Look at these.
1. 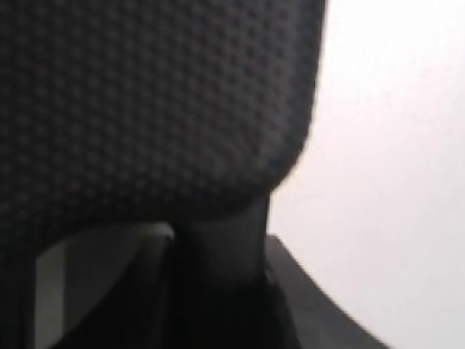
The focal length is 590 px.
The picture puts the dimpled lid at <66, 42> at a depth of 7.2 centimetres.
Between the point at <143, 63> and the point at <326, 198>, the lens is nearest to the point at <143, 63>.
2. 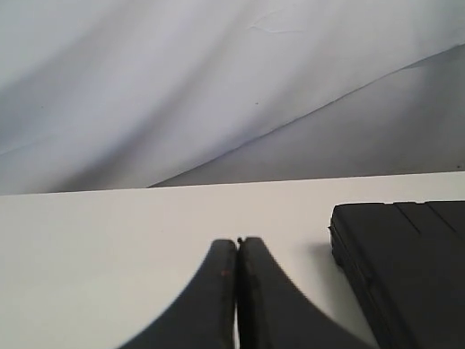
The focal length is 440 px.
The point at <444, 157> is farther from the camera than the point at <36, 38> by 22.7 centimetres.
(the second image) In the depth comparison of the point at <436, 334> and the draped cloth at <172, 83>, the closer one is the point at <436, 334>.
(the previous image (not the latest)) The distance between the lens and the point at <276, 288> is 9.4 centimetres.
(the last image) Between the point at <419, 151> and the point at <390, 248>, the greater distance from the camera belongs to the point at <419, 151>.
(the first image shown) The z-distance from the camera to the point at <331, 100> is 13.3 centimetres.
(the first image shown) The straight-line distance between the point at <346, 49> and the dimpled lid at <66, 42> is 7.5 centimetres.
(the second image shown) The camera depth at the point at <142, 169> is 92.6 centimetres.
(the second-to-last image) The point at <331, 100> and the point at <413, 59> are 2.2 centimetres apart.
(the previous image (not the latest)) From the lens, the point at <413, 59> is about 13.7 centimetres away.
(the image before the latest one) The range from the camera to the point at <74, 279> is 13.0 centimetres.
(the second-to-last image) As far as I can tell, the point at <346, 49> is 13.1 centimetres from the camera.
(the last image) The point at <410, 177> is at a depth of 73.5 centimetres.
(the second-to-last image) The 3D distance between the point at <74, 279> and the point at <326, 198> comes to 6.0 centimetres.
